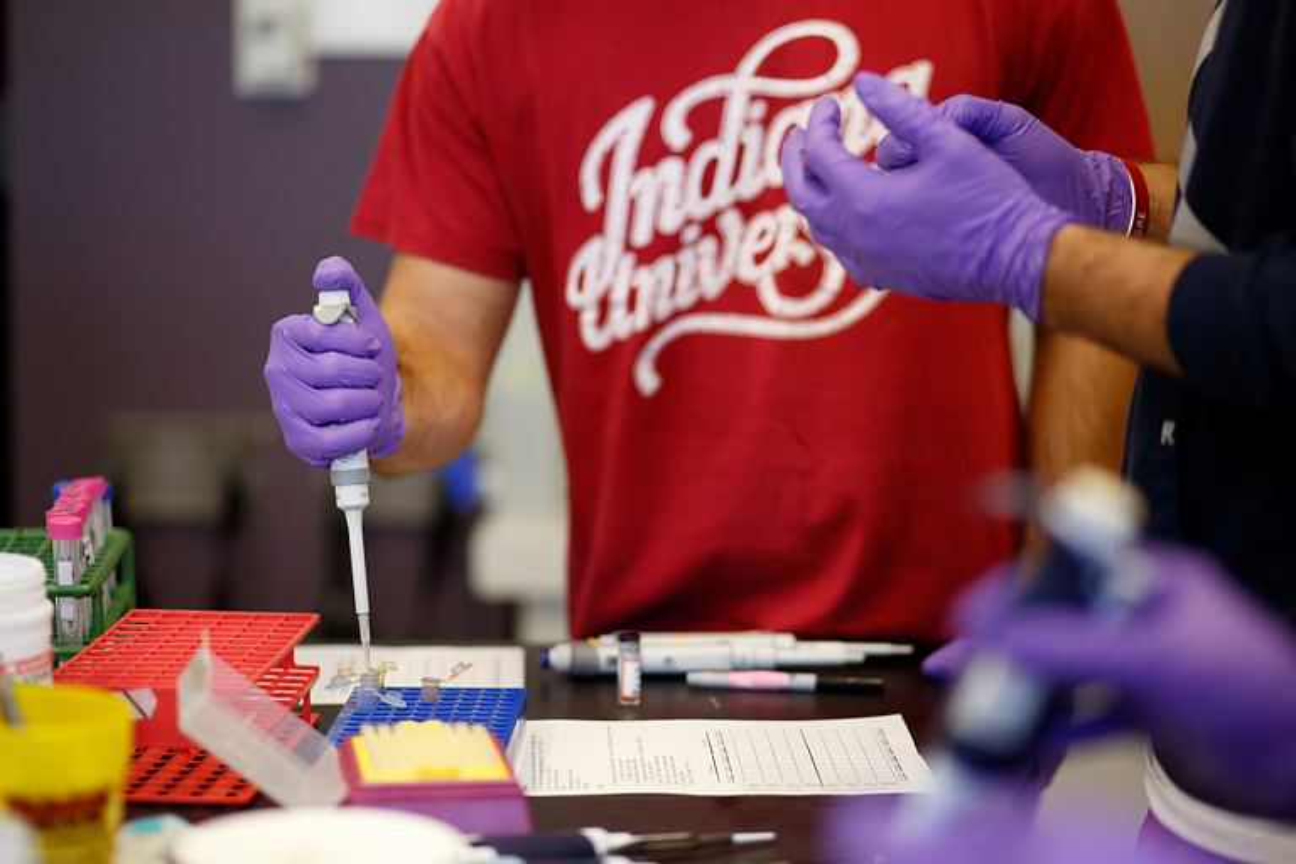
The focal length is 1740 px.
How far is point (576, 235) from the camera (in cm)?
146.3
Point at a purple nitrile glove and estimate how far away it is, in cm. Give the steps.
Position in the image: (920, 208)
Endpoints: (788, 137), (1042, 269)
Size in pixels = sqrt((1042 - 788)^2 + (269 - 137)^2) = 286 px
Physical size: about 16.7 cm
Depth = focal length * physical size / size in pixels = 1740 * 16.7 / 286 = 101.6 cm
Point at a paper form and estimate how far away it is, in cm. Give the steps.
Position in the image: (721, 758)
Endpoints: (518, 758), (920, 758)
Size in pixels = 920 - 518 = 402 px
Physical size: about 24.6 cm
Depth = focal length * physical size / size in pixels = 1740 * 24.6 / 402 = 106.5 cm
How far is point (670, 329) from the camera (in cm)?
145.2
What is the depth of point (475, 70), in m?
1.484
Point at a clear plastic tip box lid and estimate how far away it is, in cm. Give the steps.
Position in the image: (257, 734)
Endpoints: (181, 674), (340, 802)
Size in pixels = sqrt((340 - 181)^2 + (802 - 674)^2) = 204 px
Physical size: about 10.9 cm
Depth = focal length * physical size / size in pixels = 1740 * 10.9 / 204 = 93.0 cm
